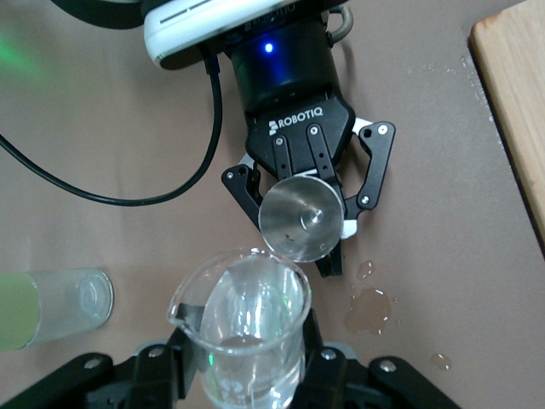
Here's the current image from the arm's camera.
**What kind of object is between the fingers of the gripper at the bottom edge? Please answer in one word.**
Beaker

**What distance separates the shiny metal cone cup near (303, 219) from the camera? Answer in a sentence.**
Measured from the camera, the shiny metal cone cup near (303, 219) is 18.5 cm away.

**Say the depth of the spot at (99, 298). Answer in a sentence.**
In camera coordinates, the spot at (99, 298) has a depth of 36.3 cm.

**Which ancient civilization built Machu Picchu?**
The Inca

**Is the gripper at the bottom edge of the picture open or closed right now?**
Partly open

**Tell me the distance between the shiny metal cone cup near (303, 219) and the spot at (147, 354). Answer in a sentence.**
The vector from the shiny metal cone cup near (303, 219) to the spot at (147, 354) has a length of 10.3 cm.

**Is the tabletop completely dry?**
No, there are drops on it

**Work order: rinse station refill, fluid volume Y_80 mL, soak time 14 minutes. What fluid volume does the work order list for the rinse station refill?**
The work order lists a fluid volume of Y_80 mL.

